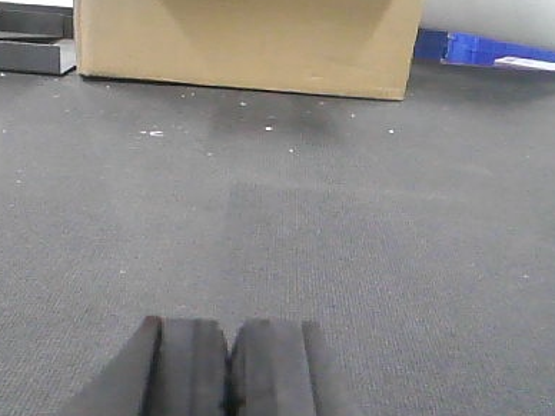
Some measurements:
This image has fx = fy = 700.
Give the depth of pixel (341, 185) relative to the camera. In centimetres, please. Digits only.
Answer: 63
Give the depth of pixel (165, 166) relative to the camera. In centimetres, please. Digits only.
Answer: 63
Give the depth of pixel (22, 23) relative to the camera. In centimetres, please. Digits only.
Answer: 116
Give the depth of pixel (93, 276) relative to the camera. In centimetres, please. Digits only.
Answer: 43
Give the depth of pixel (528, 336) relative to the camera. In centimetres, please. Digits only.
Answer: 42
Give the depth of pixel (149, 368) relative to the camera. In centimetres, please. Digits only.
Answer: 10
